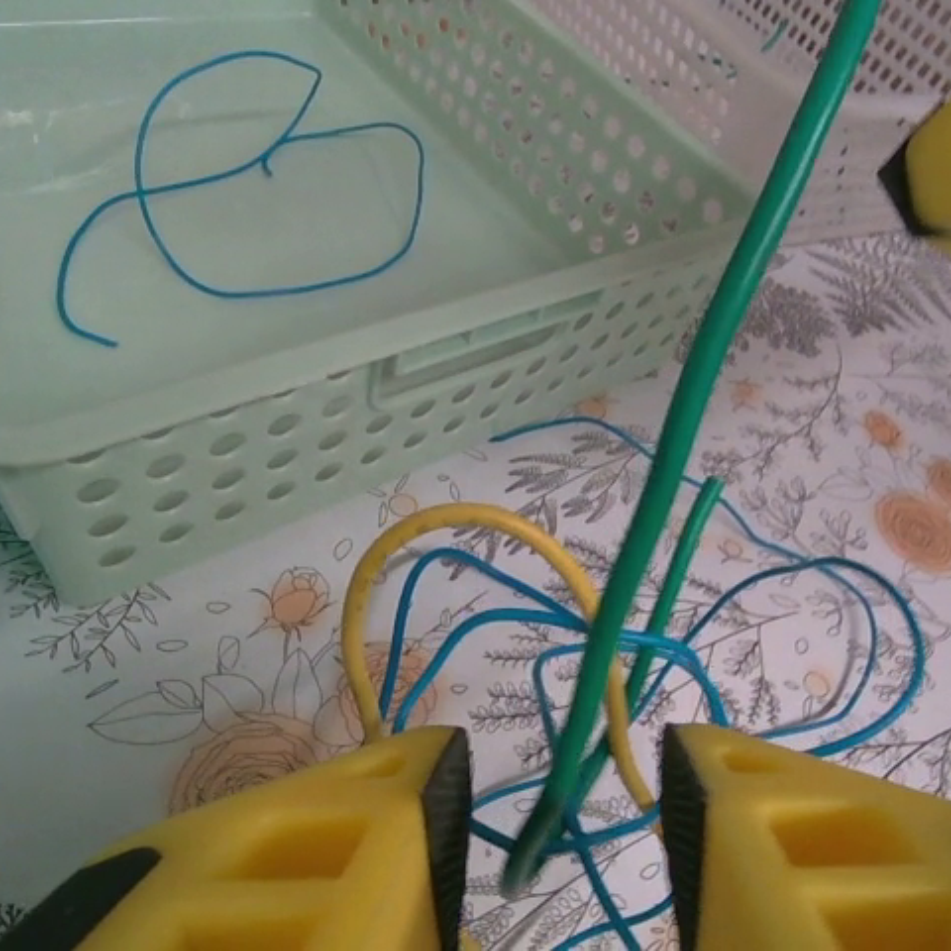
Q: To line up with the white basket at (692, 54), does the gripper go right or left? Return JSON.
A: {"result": "right"}
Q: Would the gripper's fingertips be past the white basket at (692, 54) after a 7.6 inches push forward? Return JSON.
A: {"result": false}
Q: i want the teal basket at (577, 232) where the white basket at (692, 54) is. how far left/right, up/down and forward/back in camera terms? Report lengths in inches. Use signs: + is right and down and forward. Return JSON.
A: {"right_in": 2.0, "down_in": -2.9, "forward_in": -0.5}
